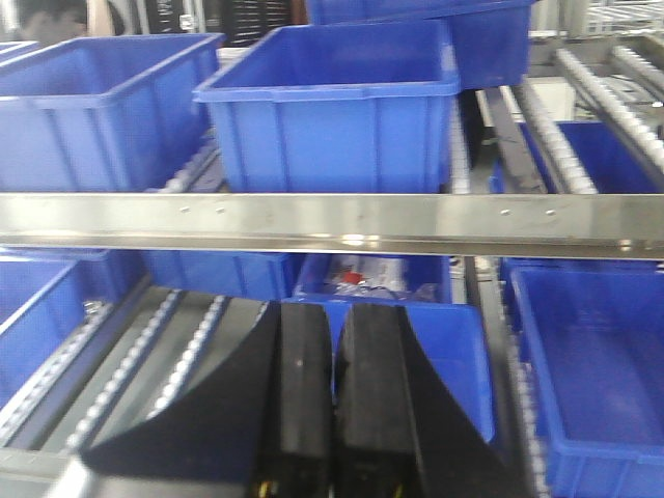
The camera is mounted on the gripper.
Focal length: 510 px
Out of point [151, 95] and point [108, 212], closest to the camera is point [108, 212].
Out of point [48, 393] and point [254, 396], closest to the camera is point [254, 396].
The z-distance from the camera to point [123, 147] is 0.762 meters.
Point [154, 206] lies at roughly 0.782 meters from the camera.
From the lens, point [315, 142] is about 0.722 meters away.
